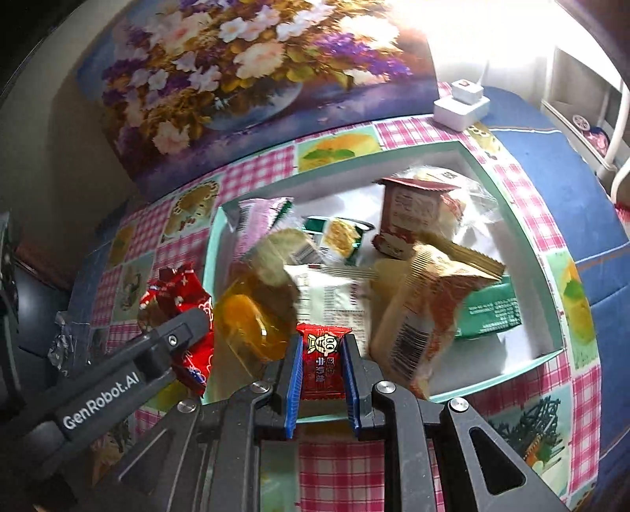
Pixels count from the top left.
**Question:** how much behind the small red candy packet seen at column 321, row 362 is the point at column 197, row 264
A) 0.020m
B) 0.041m
C) 0.177m
D) 0.085m
**Answer:** C

**Question:** How far would I have to move to get from the yellow jelly cup seen at column 244, row 319 to the point at column 273, row 372 in a straight line?
A) 0.131m
B) 0.046m
C) 0.092m
D) 0.065m
**Answer:** C

**Question:** Depth ordering question: the yellow jelly cup seen at column 244, row 319 in front of the point at column 262, row 82 relative to the camera?
A) Yes
B) No
**Answer:** A

**Question:** In this image, which is closer: the point at column 313, row 136 or the point at column 480, row 398?
A) the point at column 480, row 398
B) the point at column 313, row 136
**Answer:** A

**Question:** How much farther from the viewer is the point at column 487, row 139 than the point at column 382, row 340?
A) 0.152m
B) 0.088m
C) 0.445m
D) 0.260m
**Answer:** B

**Question:** Please tell me the depth of the point at column 273, row 372 as seen from the camera.
A) 0.175m
B) 0.125m
C) 0.089m
D) 0.246m
**Answer:** C

